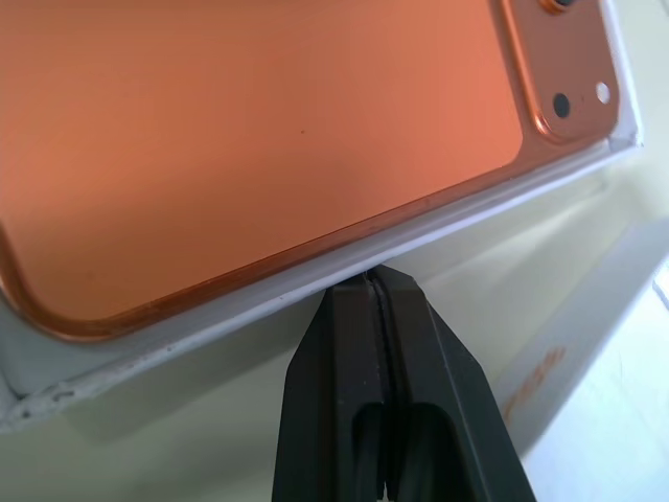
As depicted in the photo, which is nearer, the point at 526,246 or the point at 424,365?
the point at 424,365

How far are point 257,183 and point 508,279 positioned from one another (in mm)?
77

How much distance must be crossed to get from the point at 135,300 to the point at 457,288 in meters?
0.077

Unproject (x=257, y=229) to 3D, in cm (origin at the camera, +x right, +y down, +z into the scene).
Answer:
(-1.5, -0.4, 8.4)

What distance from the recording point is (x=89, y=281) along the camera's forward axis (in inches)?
2.92

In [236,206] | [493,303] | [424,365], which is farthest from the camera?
[493,303]

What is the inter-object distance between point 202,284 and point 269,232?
1.7cm

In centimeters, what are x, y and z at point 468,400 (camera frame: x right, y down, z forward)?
(2.1, 2.2, 6.0)

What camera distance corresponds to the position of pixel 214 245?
0.082 m

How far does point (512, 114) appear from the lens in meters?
0.116

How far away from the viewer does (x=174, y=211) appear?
7.9 cm

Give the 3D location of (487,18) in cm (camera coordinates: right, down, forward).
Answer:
(4.4, -6.5, 11.4)

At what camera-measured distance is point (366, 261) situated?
0.265ft

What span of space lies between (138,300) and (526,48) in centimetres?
12.2

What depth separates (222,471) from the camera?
0.083m

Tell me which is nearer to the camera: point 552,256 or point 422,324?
point 422,324

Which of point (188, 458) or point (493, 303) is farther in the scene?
point (493, 303)

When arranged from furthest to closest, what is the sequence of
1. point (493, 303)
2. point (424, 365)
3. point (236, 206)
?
point (493, 303) > point (236, 206) > point (424, 365)

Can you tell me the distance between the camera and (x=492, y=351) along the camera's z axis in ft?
0.353

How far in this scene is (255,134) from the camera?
8.5 cm

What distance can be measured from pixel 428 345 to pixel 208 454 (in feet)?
0.166

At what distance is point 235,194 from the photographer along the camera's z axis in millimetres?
83
